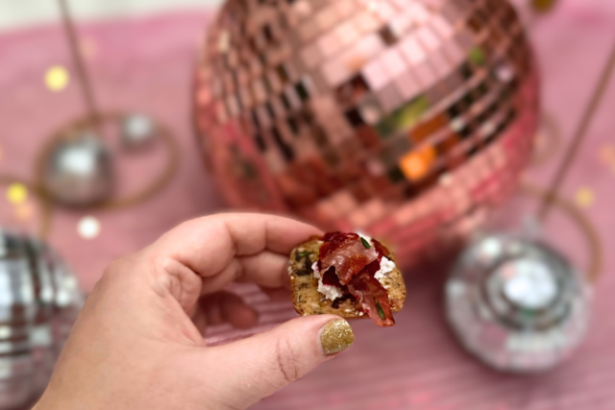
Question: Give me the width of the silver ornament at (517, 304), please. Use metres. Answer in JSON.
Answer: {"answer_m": 0.078}

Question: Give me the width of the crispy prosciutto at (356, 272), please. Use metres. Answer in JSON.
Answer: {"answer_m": 0.029}

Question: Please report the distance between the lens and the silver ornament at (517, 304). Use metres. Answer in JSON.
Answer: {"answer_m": 0.488}

